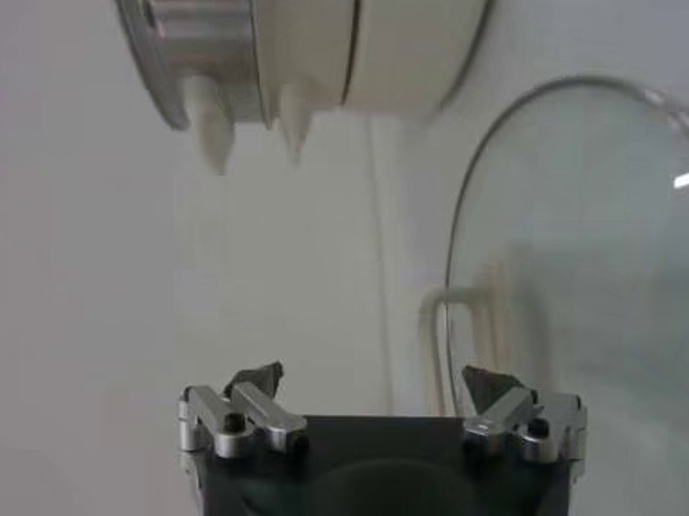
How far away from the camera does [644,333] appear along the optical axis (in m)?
0.195

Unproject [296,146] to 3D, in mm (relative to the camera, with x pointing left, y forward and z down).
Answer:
(33, 328, -79)

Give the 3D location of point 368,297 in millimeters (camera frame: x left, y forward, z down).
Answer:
(-35, 660, 57)

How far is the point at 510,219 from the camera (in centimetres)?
29.6

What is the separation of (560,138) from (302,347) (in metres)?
0.479

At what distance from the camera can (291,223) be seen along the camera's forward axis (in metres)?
0.661

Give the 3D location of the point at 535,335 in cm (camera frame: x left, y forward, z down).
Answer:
(-11.7, 27.9, 4.8)

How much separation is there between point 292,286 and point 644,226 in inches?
19.92

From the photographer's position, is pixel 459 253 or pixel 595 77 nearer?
pixel 595 77

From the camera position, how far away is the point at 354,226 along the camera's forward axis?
26.29 inches

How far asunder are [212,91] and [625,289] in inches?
10.23

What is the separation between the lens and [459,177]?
365mm

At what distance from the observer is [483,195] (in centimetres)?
33.0

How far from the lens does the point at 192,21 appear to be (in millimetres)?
257

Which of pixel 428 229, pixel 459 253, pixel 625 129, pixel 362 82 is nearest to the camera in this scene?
pixel 625 129

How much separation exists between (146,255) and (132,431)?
0.236 m

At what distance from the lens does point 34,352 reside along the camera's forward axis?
2.036 ft

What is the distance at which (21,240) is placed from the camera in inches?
24.90

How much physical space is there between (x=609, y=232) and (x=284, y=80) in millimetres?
211

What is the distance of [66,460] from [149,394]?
0.438ft

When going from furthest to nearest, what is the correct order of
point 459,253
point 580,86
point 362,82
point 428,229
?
point 428,229
point 459,253
point 362,82
point 580,86

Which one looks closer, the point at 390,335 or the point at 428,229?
the point at 428,229

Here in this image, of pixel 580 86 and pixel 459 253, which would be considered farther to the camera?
pixel 459 253
